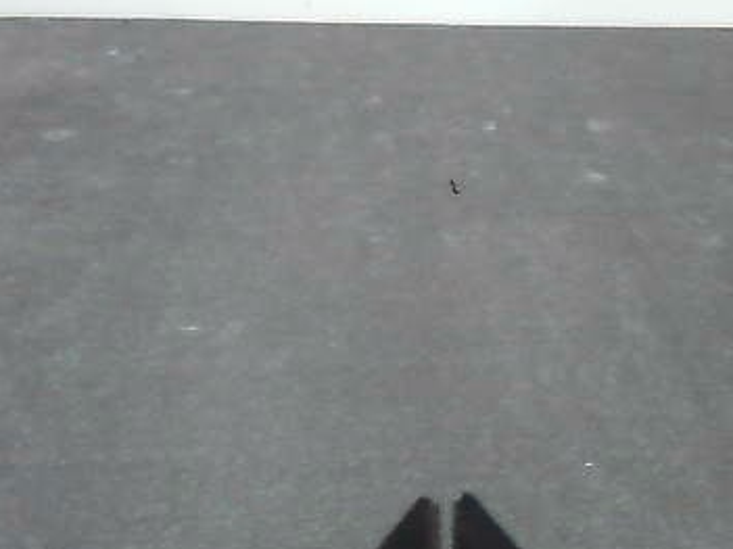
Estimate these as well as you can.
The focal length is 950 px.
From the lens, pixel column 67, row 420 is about 326 mm away.
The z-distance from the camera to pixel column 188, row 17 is 702 mm.
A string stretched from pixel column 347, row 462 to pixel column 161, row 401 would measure 72 mm.
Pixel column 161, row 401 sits 334 mm from the camera.
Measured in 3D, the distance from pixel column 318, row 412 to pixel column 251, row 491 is 42 mm.
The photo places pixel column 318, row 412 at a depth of 327 mm.
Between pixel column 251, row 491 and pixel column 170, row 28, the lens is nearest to pixel column 251, row 491.
